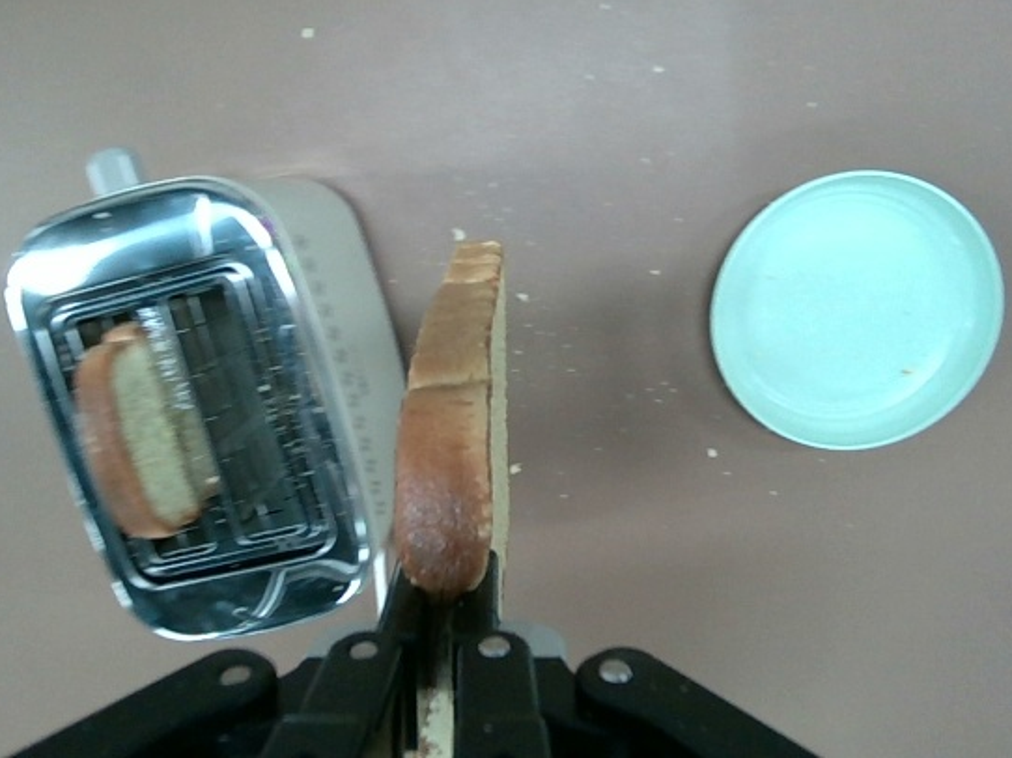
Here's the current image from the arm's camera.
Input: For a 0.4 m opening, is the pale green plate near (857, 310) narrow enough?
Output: yes
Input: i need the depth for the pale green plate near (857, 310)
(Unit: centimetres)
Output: 51.9 cm
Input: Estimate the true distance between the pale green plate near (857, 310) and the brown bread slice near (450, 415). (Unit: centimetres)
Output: 45.8 cm
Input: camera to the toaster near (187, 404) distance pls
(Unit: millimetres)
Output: 377 mm
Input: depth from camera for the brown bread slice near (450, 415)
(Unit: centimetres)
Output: 15.2 cm
